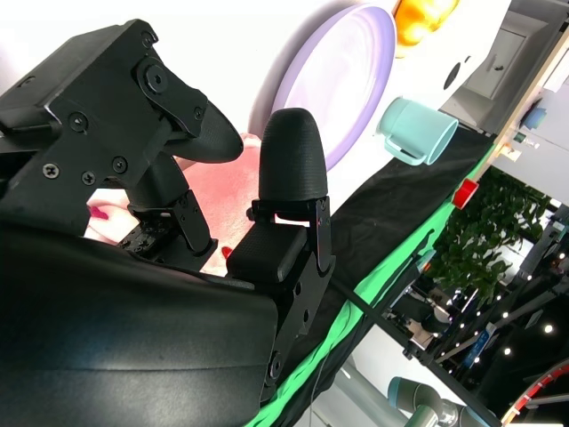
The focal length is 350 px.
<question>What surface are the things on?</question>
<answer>They are on a white tabletop.</answer>
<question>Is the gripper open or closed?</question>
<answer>The gripper is open, with a gap between its fingertips.</answer>
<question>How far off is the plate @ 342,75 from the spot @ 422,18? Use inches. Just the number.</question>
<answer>4.3</answer>
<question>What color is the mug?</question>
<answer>Light teal</answer>
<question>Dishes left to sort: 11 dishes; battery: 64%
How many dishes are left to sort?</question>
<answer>11 dishes</answer>
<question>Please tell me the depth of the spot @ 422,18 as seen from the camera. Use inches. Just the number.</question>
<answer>14.7</answer>
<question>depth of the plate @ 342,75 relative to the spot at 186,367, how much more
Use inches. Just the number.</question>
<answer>11.8</answer>
